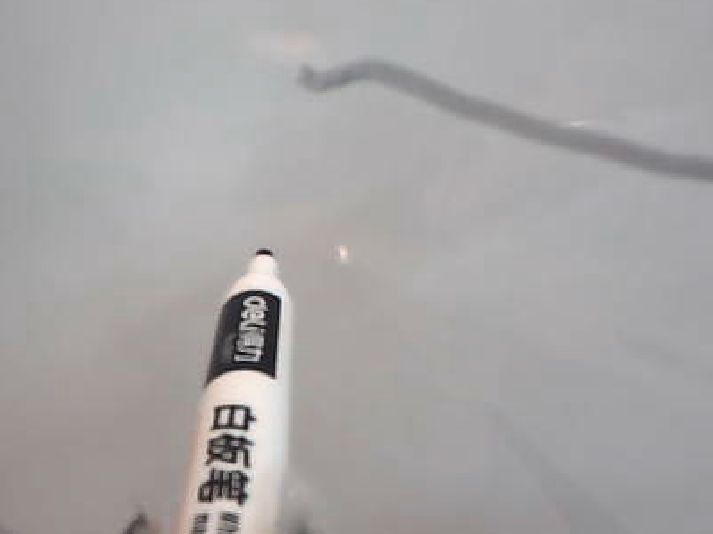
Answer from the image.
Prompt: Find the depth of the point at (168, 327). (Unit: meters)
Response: Close to 0.344 m.

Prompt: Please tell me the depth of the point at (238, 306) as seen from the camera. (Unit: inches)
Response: 5.7 in from the camera.

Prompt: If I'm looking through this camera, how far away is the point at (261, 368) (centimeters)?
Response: It's 13.1 cm away.

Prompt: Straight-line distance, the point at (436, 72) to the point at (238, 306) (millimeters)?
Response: Just about 135 mm.

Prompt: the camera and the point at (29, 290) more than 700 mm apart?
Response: no

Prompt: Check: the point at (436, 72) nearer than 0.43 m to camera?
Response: yes

